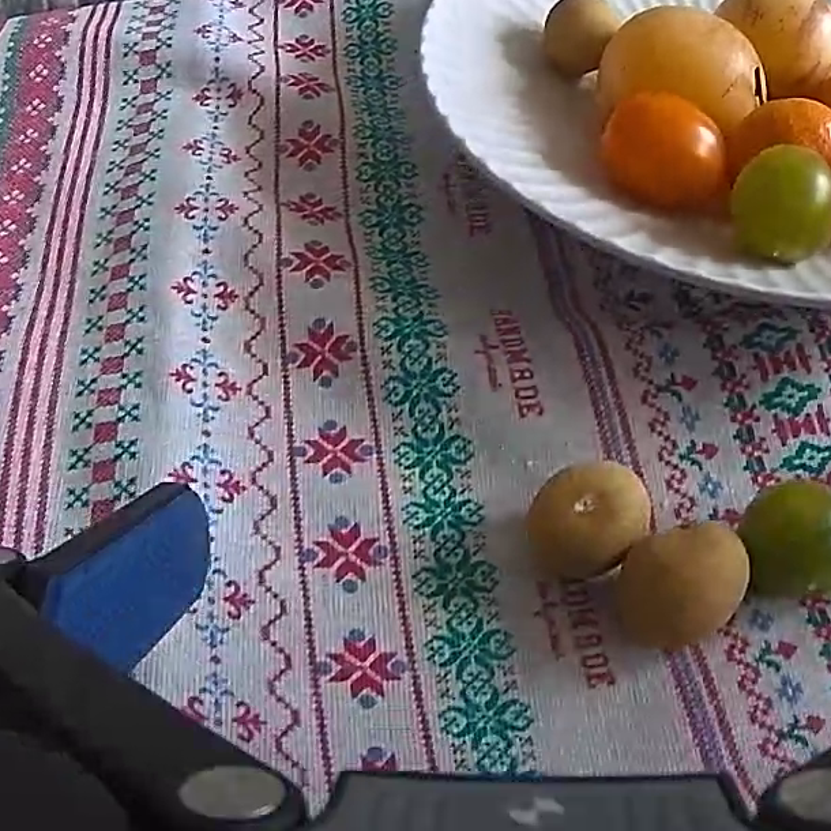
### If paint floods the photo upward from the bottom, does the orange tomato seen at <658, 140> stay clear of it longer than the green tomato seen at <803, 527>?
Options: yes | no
yes

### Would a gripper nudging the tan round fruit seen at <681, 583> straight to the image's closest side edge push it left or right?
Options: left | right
right

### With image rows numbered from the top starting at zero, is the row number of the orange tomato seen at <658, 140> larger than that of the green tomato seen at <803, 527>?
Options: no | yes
no

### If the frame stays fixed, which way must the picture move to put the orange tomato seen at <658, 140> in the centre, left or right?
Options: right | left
left

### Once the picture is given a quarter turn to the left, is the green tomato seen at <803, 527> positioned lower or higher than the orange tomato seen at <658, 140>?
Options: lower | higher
higher

